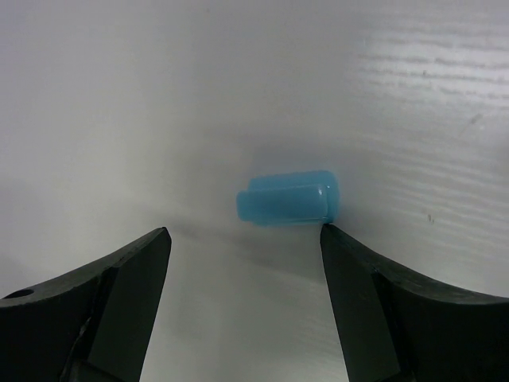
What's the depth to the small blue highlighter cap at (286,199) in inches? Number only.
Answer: 5.5
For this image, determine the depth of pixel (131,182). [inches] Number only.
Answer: 7.1
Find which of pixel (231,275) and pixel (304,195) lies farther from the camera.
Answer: pixel (231,275)
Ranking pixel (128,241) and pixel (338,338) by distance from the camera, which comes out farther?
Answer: pixel (128,241)
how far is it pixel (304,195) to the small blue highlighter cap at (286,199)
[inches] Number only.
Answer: 0.3
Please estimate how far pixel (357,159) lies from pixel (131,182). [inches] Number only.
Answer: 4.9
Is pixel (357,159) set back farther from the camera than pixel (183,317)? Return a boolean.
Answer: false
